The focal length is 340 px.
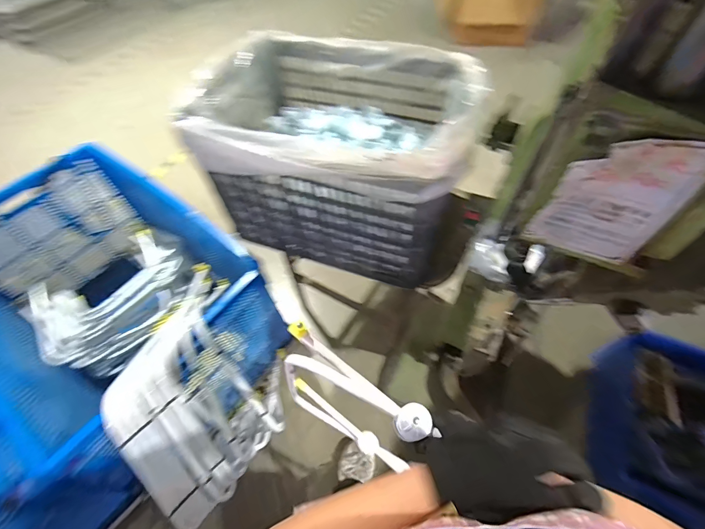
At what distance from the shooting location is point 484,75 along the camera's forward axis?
763 millimetres

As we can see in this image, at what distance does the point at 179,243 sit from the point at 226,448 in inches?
40.46

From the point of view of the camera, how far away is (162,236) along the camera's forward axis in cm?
163.6

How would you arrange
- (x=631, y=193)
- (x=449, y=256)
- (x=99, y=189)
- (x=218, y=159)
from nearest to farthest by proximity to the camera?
1. (x=631, y=193)
2. (x=218, y=159)
3. (x=449, y=256)
4. (x=99, y=189)

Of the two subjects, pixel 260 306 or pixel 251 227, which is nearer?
pixel 251 227

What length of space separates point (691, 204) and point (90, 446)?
130.7 cm

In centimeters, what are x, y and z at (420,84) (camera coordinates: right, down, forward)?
(17.6, -46.7, 87.9)

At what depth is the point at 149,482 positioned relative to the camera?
2.738 feet

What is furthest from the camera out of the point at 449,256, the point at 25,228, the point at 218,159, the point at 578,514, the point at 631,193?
the point at 25,228

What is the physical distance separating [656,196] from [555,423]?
4.953 ft

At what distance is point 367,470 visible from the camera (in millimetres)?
1188

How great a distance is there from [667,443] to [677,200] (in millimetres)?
1284

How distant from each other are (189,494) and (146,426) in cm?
23.7

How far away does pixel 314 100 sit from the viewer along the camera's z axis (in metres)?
1.044

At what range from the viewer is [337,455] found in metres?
1.284

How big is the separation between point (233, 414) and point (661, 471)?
1.421 metres

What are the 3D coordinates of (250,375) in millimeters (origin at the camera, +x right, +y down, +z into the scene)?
(-408, 440, 1353)

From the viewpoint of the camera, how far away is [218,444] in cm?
90.9

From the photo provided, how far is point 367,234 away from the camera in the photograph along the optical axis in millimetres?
784

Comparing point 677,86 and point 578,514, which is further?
point 578,514

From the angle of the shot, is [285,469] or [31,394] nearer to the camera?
[31,394]

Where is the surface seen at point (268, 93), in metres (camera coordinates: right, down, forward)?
(-0.247, -0.504, 0.996)

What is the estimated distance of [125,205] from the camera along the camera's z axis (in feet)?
5.542
